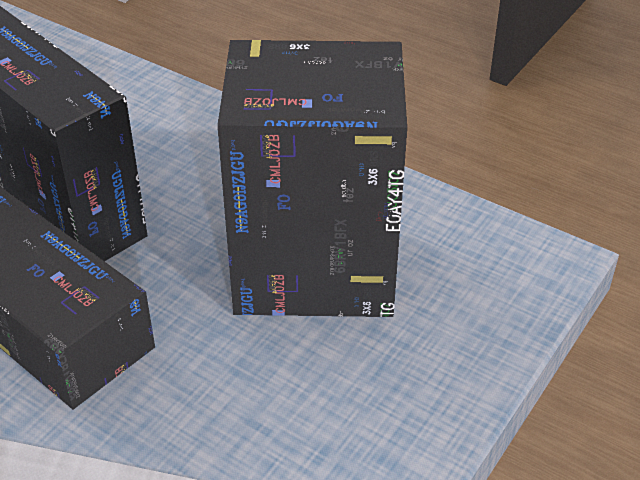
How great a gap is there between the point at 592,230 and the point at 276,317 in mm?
1189

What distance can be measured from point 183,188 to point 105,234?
6.4cm

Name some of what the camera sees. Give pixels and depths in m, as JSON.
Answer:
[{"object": "box", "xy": [313, 175], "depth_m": 0.428}]

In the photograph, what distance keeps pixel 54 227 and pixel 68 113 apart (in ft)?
0.179

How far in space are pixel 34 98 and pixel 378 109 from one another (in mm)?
158

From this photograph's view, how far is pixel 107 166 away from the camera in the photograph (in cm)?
48.1

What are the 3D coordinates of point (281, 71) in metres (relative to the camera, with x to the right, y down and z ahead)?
(-0.016, -0.071, 0.437)

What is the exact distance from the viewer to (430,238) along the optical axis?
52.6cm

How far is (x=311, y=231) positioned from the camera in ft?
1.475

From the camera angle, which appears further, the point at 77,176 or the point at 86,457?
the point at 77,176

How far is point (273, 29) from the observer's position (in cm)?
200.1

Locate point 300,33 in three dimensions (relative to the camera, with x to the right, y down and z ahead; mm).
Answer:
(-37, -395, 1991)

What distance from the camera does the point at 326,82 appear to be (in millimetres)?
431

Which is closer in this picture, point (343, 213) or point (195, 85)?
point (343, 213)

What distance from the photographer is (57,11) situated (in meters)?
2.048

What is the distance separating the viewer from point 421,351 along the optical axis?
47.2cm

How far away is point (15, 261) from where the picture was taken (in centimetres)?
45.9

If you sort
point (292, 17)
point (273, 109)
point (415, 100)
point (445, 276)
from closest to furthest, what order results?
point (273, 109) < point (445, 276) < point (415, 100) < point (292, 17)
